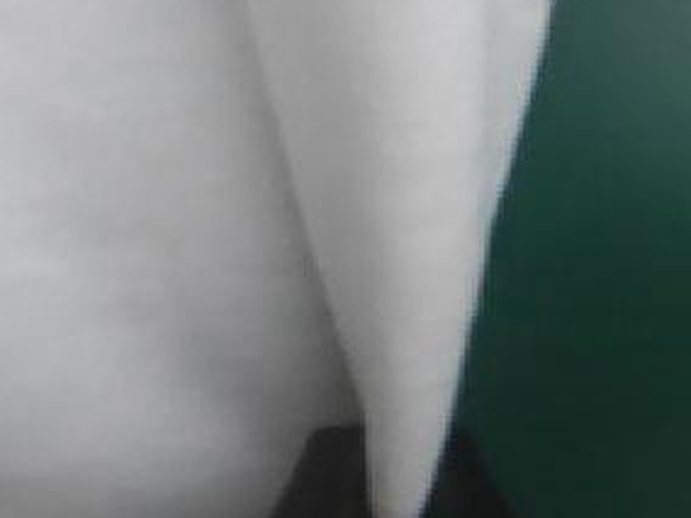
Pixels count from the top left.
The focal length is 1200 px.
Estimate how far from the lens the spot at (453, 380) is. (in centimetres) The spot at (453, 380) appears at a camera distance of 11.4 cm.
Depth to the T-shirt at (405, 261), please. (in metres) The distance from the camera to the T-shirt at (405, 261) is 0.107 m.
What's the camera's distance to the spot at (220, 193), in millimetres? The distance from the camera to the spot at (220, 193) is 116 mm.
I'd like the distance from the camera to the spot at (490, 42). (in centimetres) Looking through the camera, the spot at (490, 42) is about 10.4 cm away.
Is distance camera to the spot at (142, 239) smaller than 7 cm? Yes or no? no
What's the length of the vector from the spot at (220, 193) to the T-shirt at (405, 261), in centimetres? The segment joining the spot at (220, 193) and the T-shirt at (405, 261) has a length of 2.1 cm.
